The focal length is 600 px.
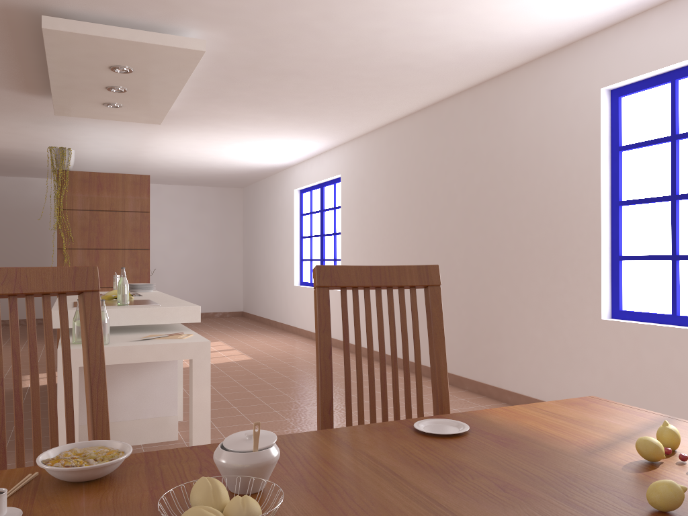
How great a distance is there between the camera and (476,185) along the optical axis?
484 cm

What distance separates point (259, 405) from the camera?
442cm

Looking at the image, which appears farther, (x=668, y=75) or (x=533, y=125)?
(x=533, y=125)

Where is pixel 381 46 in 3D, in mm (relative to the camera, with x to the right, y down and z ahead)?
(252, -1405, 3962)

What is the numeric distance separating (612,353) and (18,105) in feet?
17.5

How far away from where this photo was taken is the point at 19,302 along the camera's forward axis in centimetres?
1004

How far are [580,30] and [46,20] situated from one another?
3.14 metres

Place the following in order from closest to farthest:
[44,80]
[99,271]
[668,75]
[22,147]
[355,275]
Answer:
[355,275] → [668,75] → [44,80] → [99,271] → [22,147]

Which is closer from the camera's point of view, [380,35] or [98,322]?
[98,322]

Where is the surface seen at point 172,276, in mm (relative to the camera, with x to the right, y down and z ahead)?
(-3191, 343, 11075)

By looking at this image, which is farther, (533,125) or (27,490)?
(533,125)

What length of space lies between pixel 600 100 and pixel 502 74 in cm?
102

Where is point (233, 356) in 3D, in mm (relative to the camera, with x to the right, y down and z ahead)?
(-1245, 1109, 6714)

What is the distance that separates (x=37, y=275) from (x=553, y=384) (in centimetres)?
360

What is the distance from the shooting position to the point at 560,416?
1.27 metres

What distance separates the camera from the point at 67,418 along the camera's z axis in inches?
47.5

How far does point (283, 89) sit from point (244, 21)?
1388 millimetres

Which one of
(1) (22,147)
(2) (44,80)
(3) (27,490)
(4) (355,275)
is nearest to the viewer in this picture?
(3) (27,490)

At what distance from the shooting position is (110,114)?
5220mm

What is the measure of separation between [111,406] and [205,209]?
8214 millimetres

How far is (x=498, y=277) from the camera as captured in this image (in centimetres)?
459

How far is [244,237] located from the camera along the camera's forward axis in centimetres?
1149

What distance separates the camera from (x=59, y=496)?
841mm
